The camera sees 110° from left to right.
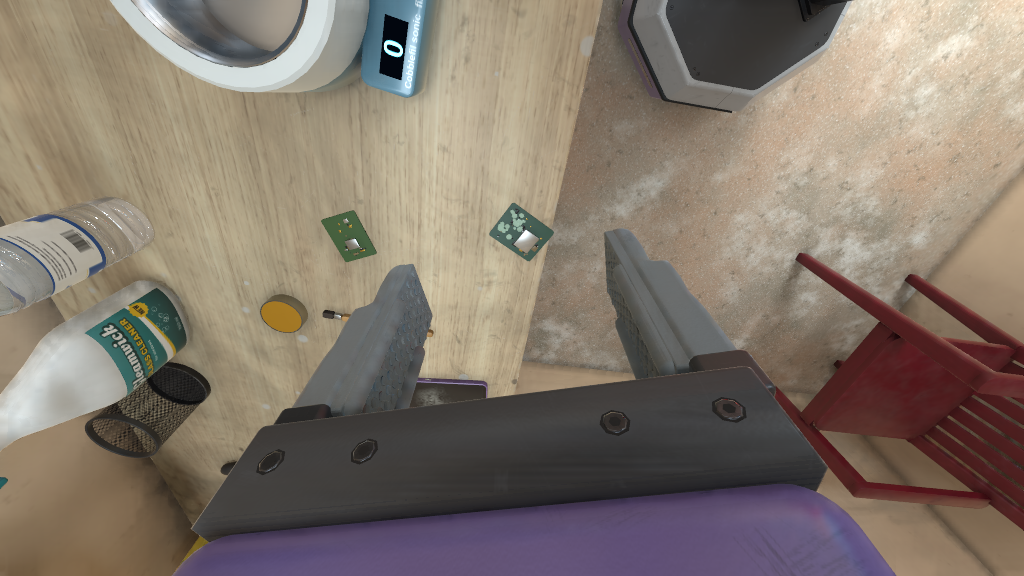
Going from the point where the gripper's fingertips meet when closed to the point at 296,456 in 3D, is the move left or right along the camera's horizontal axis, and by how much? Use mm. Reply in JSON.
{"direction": "left", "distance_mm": 39}

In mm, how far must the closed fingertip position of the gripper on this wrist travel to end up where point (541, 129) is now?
256

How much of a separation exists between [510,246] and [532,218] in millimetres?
42

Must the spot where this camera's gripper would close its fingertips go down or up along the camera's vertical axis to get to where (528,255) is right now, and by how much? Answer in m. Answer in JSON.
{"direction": "up", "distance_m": 0.034}

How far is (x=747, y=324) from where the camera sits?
1.585 m

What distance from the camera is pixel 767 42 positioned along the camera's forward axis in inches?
33.08

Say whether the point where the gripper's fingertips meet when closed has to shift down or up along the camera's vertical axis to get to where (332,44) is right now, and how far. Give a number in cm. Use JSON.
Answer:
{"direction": "up", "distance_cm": 16.0}

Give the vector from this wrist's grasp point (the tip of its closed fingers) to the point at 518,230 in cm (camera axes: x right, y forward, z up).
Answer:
(0.7, 25.8, 6.1)

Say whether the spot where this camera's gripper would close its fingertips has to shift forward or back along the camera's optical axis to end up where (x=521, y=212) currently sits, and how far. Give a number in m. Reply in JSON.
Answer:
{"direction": "forward", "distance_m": 0.248}

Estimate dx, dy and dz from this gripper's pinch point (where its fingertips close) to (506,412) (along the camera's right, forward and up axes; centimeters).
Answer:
(-0.1, -8.9, -2.7)

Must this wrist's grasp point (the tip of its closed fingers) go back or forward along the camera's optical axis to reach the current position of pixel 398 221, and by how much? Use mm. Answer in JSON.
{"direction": "forward", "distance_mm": 255}

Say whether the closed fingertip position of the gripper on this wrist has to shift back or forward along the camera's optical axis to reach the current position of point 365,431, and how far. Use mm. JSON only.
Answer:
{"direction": "back", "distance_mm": 87}

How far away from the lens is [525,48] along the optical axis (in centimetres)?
32.2

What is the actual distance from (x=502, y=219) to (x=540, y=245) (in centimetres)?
5.4

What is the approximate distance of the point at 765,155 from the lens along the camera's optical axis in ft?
3.975

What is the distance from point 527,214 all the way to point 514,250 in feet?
0.153

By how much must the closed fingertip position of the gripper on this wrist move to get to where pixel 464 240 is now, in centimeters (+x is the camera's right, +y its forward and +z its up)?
(-5.6, 26.7, 5.0)

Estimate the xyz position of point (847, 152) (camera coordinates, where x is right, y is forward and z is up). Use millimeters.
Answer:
(1122, 1206, 453)

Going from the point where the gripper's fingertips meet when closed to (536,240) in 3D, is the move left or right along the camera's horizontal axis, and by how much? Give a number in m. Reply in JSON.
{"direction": "right", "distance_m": 0.028}

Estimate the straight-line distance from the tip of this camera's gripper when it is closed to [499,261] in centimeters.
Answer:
28.3
